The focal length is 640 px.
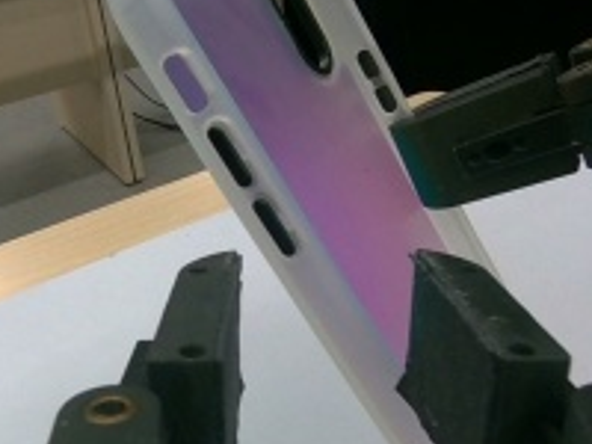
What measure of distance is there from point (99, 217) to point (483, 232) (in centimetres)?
28.8

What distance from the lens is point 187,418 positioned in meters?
0.07

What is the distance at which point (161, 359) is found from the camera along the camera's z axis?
73 millimetres

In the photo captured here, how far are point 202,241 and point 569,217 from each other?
0.24 metres

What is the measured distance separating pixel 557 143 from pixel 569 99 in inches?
0.49

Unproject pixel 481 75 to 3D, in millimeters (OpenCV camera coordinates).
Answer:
(345, -273, 1233)

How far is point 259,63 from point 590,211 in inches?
14.76

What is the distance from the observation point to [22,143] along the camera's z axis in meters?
2.13

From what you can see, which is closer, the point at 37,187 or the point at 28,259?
the point at 28,259

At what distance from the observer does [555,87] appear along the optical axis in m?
0.14

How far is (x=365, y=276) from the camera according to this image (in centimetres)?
11.9

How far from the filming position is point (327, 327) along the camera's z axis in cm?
10.9

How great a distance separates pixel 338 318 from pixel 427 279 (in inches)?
0.98

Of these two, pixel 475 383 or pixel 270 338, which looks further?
pixel 270 338

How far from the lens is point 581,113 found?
0.13 meters

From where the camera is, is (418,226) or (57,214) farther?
(57,214)

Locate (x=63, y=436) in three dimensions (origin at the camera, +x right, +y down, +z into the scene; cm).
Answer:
(-2.4, 2.2, 6.3)

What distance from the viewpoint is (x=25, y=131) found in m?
2.21

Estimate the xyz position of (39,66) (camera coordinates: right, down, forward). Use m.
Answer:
(-0.619, -0.374, 1.547)

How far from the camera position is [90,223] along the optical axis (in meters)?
0.49

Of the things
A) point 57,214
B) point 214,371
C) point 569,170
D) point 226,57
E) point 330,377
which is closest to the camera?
point 214,371

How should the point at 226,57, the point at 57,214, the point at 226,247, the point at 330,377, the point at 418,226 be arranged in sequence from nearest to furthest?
the point at 226,57 < the point at 418,226 < the point at 330,377 < the point at 226,247 < the point at 57,214

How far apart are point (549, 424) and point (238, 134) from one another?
0.06m
